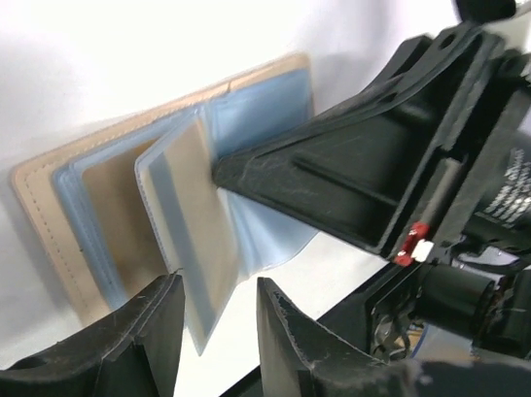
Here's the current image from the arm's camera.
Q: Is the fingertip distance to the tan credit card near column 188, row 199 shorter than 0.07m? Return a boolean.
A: True
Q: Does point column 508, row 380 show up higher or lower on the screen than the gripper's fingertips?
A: Lower
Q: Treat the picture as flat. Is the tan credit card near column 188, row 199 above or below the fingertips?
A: Above
